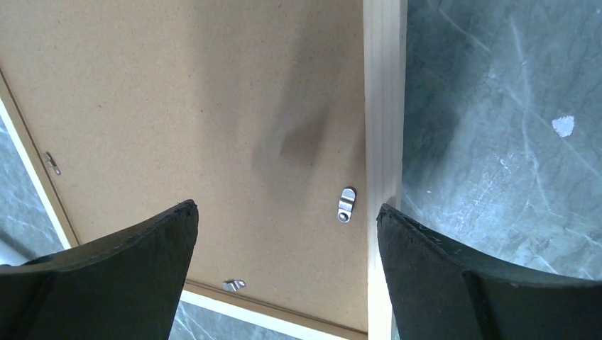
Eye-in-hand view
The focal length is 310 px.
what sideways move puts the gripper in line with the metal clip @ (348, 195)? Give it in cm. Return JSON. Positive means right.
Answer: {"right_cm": 3.6}
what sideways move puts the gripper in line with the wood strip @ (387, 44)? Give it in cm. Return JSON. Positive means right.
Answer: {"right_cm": 4.7}
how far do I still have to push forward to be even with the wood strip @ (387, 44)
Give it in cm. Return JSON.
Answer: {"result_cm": 5.9}
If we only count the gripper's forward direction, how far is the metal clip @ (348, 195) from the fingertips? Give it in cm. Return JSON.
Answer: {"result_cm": 2.9}
